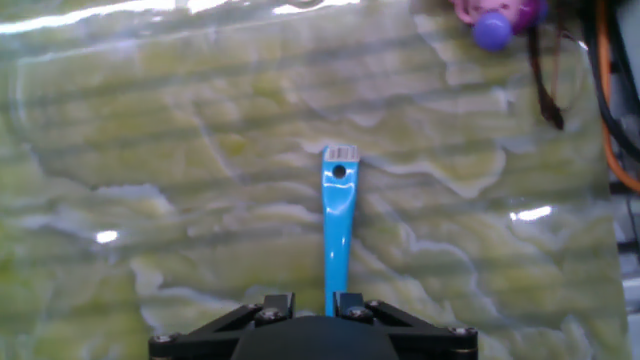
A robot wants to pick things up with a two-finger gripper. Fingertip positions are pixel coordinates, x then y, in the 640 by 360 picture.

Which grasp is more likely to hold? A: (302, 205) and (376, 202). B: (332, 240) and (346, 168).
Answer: A

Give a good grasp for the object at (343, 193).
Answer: [[308, 220], [369, 220]]

